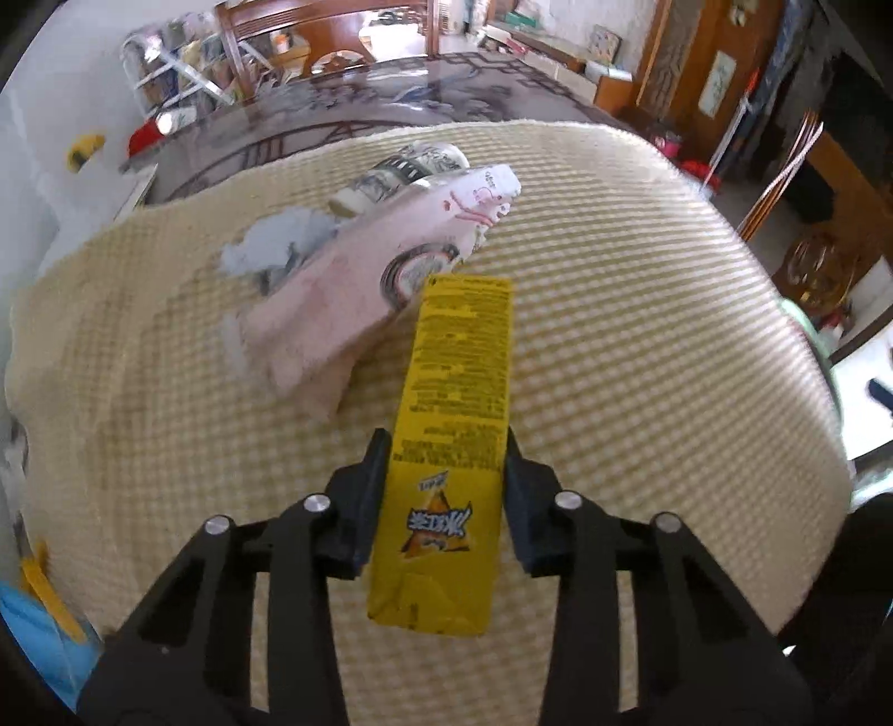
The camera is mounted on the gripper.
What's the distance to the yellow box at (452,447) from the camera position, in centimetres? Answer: 10.6 cm.
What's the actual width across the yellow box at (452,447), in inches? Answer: 1.5 in.
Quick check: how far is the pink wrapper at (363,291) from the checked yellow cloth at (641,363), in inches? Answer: 6.6 in.
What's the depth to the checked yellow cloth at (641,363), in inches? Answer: 7.5 in.
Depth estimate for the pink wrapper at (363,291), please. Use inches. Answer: 5.6 in.
